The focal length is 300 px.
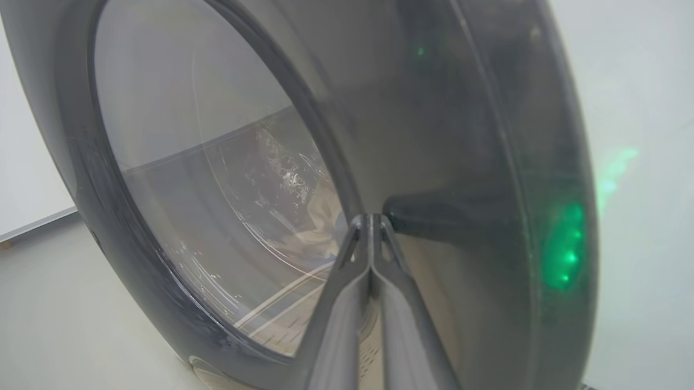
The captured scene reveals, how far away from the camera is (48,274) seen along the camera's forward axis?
0.750 metres

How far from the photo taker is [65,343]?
57.9 cm

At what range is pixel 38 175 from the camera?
0.733 m

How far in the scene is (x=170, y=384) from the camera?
0.504 metres

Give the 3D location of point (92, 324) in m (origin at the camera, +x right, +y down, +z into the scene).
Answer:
(-0.558, 0.282, 0.624)

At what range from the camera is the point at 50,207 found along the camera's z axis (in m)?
0.768

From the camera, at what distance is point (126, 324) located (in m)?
0.620

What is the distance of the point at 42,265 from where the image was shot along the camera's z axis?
0.775 meters

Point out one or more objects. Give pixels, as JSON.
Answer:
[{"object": "green glow", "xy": [562, 244]}]

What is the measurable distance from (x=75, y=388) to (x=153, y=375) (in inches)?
5.38

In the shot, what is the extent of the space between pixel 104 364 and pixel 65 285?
12.63 inches

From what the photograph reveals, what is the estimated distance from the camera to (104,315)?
2.122ft

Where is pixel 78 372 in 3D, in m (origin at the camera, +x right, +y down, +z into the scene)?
(-0.511, 0.335, 0.527)
